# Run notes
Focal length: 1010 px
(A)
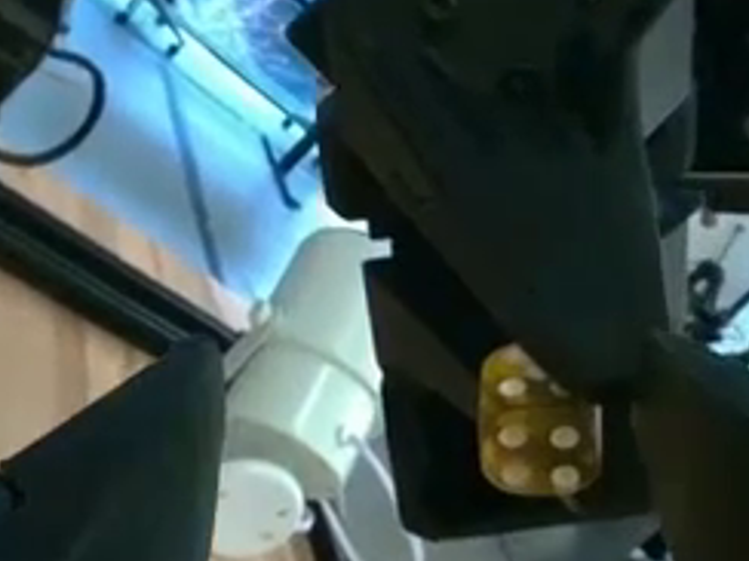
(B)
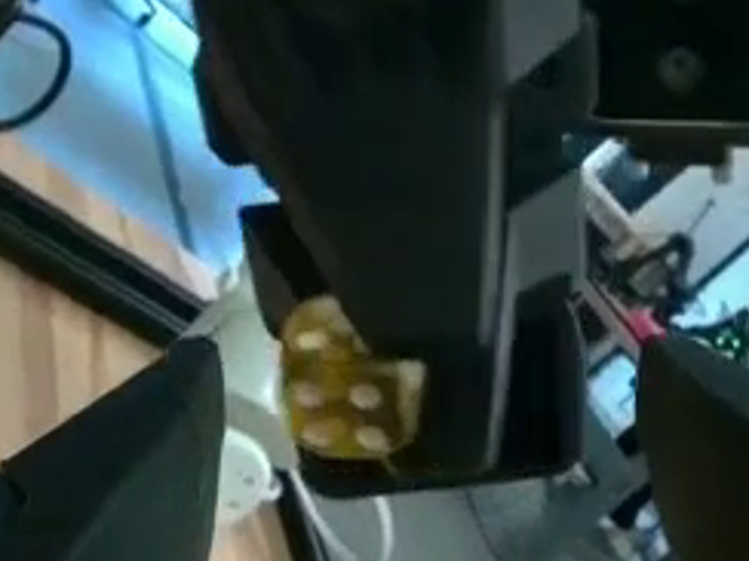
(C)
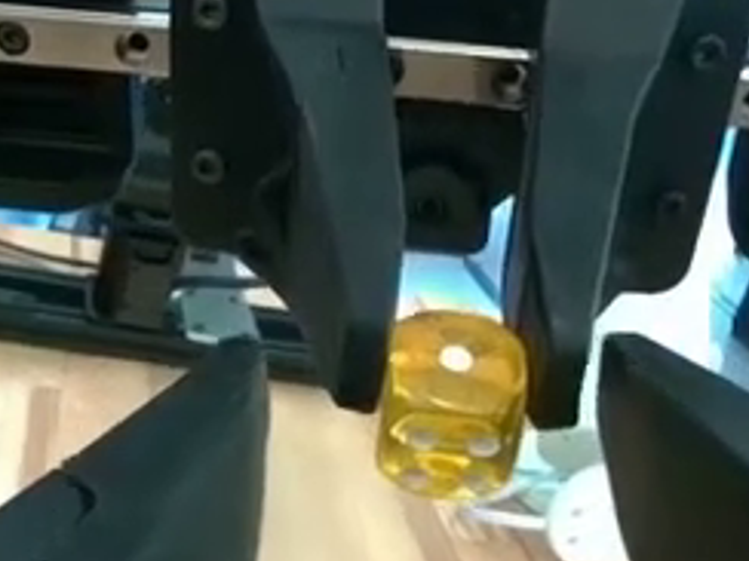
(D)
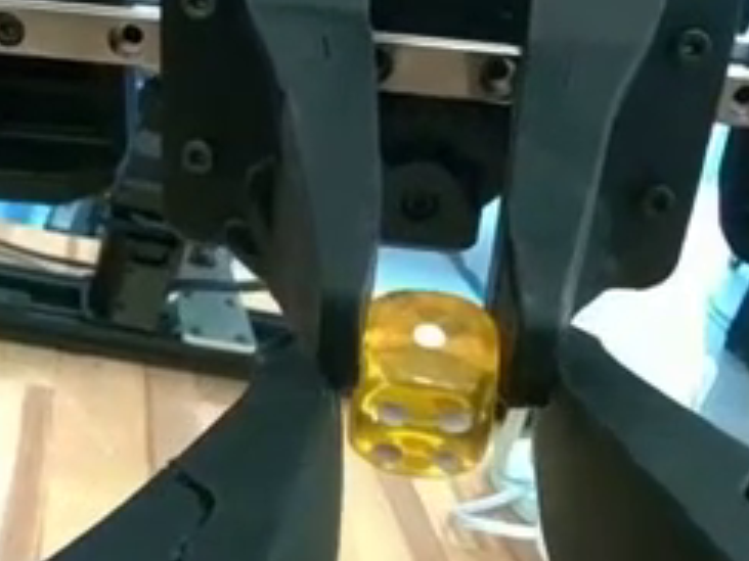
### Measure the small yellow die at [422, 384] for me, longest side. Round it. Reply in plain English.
End to end, the small yellow die at [422, 384] spans about 2cm.

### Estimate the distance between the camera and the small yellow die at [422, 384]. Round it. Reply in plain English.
The small yellow die at [422, 384] sits 9cm from the camera.

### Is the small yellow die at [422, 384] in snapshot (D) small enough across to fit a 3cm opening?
Yes

